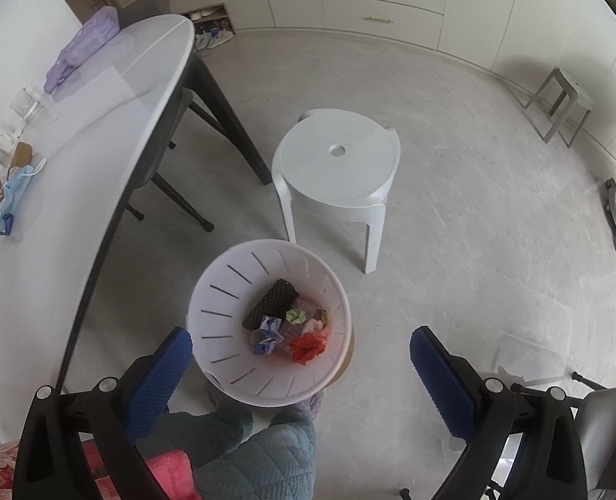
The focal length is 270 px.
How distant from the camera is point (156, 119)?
9.21 inches

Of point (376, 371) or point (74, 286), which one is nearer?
point (74, 286)

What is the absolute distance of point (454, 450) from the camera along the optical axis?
2.151ft

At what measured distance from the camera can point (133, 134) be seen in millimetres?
228

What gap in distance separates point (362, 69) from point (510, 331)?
151.0 centimetres

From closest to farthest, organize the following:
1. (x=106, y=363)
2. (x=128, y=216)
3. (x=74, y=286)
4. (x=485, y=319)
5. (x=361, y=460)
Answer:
1. (x=74, y=286)
2. (x=361, y=460)
3. (x=485, y=319)
4. (x=106, y=363)
5. (x=128, y=216)

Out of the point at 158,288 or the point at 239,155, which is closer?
the point at 158,288

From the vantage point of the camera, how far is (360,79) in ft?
4.031

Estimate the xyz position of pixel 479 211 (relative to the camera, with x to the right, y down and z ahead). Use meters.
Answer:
(0.708, -0.162, 0.923)

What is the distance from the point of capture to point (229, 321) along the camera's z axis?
492 millimetres

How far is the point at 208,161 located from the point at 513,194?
1.445m

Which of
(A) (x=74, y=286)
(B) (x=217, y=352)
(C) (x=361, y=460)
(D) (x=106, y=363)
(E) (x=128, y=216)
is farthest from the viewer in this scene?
(E) (x=128, y=216)

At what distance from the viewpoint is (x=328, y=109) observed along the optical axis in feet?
2.007

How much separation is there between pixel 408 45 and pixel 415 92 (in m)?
0.568

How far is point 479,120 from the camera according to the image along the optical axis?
106.6 cm

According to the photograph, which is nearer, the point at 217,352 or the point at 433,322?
the point at 217,352

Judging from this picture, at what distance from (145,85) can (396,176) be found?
0.951 metres

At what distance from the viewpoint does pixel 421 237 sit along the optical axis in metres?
0.922

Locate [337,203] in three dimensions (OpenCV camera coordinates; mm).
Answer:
(60, -94, 527)

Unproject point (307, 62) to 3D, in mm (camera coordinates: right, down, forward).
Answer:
(8, -1153, 1332)

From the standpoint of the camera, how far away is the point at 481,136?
1.035 m

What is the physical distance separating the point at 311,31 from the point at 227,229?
5.426ft

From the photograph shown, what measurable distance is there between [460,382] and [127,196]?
0.961 feet
